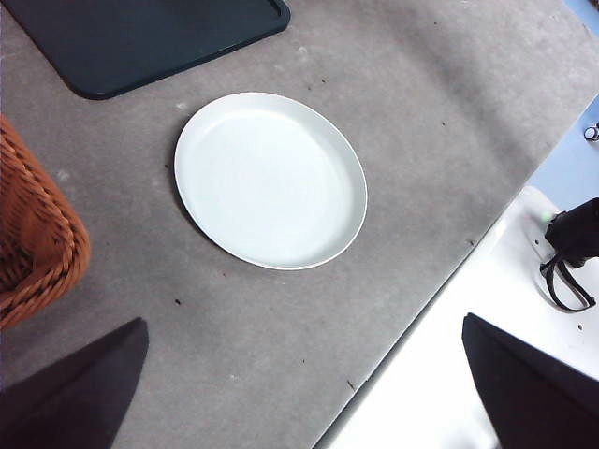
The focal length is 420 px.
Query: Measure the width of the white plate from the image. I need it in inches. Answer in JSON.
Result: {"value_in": 7.4}
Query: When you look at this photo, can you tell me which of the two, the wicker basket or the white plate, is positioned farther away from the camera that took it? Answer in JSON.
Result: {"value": "white plate"}
